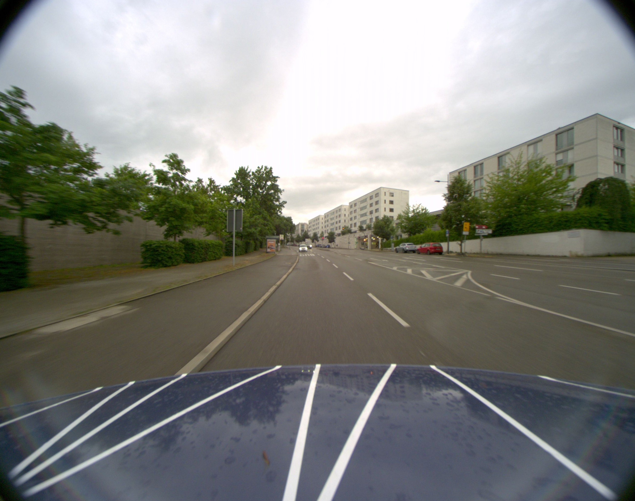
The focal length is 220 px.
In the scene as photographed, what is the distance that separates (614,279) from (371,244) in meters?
70.3

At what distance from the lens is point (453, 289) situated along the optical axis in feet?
27.8

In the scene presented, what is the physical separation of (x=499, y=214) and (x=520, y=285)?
2076 cm

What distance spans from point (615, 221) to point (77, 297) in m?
34.8

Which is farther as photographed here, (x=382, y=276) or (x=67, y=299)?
(x=382, y=276)

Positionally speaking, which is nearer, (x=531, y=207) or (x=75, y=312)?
(x=75, y=312)

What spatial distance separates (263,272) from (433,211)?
167 ft

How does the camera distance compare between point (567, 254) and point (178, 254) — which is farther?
point (567, 254)

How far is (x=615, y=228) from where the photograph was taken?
61.1 ft

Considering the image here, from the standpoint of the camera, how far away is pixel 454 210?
24194 mm

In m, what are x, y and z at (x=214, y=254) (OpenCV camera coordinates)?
(-9.28, 0.08, 19.87)

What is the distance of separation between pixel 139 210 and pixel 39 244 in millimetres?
6298

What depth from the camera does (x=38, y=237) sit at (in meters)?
10.7

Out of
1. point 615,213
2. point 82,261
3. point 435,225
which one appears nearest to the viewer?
point 82,261

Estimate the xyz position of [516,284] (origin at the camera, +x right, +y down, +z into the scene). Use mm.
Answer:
(7880, 1260, 8905)

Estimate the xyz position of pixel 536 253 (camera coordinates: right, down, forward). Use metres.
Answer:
(21.35, 0.09, 21.89)

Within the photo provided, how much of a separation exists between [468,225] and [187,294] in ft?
82.7

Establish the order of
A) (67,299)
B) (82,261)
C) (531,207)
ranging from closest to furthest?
(67,299) → (82,261) → (531,207)

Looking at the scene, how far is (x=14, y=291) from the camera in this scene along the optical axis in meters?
6.71

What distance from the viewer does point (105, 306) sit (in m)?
5.79

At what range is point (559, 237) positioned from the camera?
65.2 feet

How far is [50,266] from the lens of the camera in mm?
11105

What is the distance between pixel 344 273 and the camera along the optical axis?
13659 millimetres
